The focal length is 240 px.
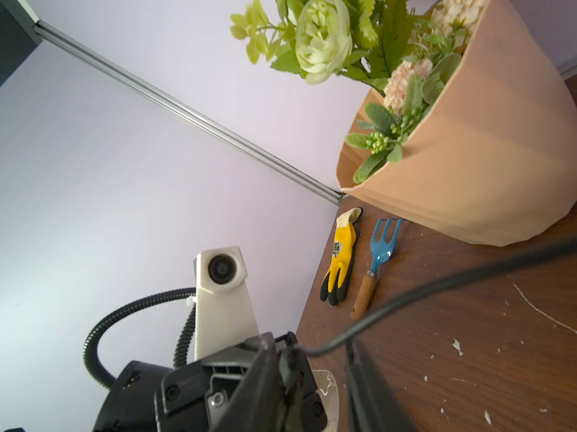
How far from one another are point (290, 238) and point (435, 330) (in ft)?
1.75

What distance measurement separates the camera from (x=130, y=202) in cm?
68.3

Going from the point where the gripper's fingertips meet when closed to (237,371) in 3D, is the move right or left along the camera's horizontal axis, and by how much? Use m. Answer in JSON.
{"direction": "left", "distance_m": 0.038}

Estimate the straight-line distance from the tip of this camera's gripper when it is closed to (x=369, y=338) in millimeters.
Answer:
347

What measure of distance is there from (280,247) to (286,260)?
0.04 meters

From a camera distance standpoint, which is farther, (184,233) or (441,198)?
(184,233)

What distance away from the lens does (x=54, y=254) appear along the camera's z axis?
2.036 ft

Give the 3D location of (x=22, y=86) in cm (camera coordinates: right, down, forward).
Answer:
(-67.9, -31.0, 67.1)

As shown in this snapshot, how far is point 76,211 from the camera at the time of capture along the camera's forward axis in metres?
0.65

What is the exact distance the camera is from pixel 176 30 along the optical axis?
524 mm

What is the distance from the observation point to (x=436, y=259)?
325 millimetres

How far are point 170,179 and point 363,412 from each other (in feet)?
2.50

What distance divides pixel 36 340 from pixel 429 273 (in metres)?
0.83

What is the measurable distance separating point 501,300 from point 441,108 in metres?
0.20

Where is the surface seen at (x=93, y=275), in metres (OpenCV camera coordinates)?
(-0.481, 0.138, 0.632)

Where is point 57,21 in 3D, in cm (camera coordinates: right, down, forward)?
(-59.3, -46.8, 66.9)

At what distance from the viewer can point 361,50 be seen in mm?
184

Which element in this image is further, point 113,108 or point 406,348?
point 113,108

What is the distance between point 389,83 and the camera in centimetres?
19.6

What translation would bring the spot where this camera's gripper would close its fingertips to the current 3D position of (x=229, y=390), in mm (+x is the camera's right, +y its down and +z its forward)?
(-43, 48, 55)

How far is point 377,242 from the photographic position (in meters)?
0.45

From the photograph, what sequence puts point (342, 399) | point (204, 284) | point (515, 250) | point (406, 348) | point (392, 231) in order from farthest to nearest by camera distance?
point (392, 231), point (342, 399), point (406, 348), point (515, 250), point (204, 284)

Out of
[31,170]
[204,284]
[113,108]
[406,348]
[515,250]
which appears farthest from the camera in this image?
[113,108]

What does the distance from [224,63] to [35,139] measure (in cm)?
52.7

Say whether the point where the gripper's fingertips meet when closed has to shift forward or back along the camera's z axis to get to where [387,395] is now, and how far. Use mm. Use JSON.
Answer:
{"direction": "back", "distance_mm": 32}

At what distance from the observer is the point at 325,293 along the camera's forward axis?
0.56m

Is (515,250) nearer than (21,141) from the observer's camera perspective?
Yes
